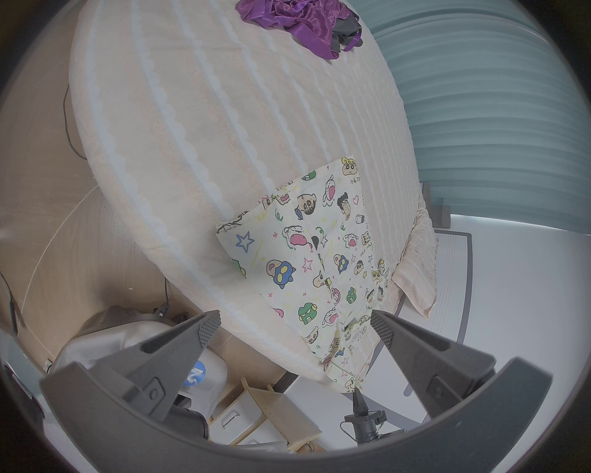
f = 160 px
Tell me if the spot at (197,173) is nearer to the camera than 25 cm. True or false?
True.

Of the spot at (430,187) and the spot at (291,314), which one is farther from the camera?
The spot at (430,187).

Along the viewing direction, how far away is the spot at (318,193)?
Approx. 29.1 cm.

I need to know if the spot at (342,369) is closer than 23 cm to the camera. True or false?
False.

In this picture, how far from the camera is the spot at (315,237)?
Approx. 28.4 cm.

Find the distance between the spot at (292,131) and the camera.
Approx. 24.1 cm.

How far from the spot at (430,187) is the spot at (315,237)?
Approx. 173.8 cm.

